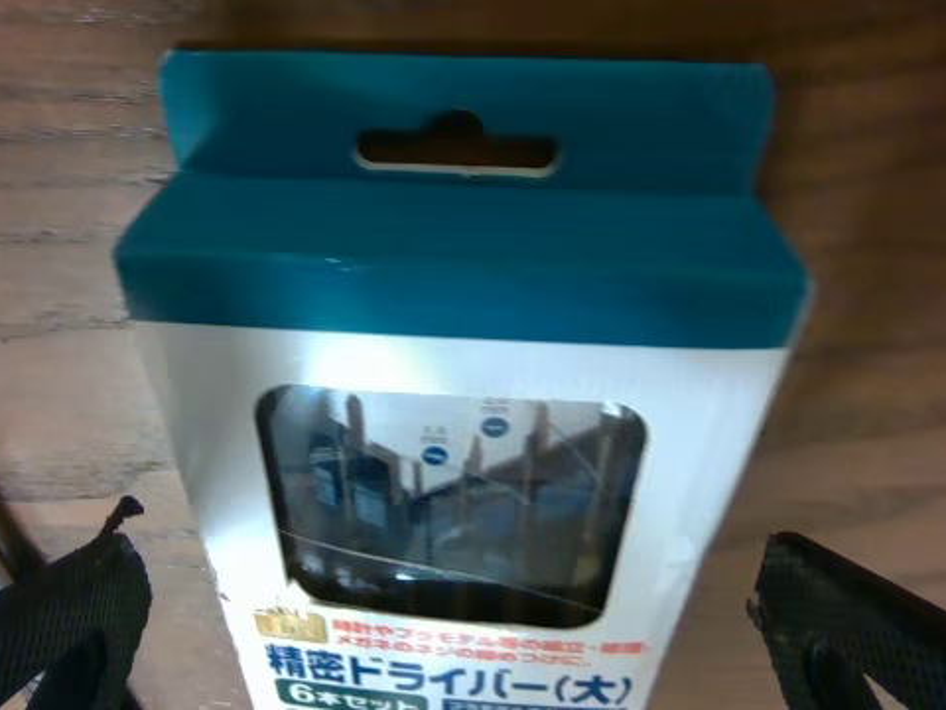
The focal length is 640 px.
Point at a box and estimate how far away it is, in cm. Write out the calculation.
Position in the image: (466, 346)
Edges: (150, 380), (777, 380)
Size in the image = 777 - 150 = 627 px
Physical size ≈ 7.4 cm
Depth = focal length * physical size / size in the image = 640 * 7.4 / 627 = 7.6 cm
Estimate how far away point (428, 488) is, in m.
0.09
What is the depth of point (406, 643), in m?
0.10
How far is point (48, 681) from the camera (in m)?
0.08
